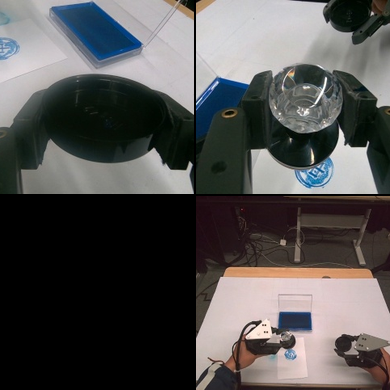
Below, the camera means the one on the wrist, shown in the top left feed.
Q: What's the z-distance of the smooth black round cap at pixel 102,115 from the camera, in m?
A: I'd say 0.113 metres.
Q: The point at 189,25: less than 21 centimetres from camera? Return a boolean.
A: False
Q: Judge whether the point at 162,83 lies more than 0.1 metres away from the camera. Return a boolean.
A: True
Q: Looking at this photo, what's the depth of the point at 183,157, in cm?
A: Around 7.9 centimetres.
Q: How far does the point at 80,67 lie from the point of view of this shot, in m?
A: Its depth is about 0.230 metres.
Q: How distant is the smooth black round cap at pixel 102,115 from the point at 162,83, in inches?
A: Approximately 6.5 inches.
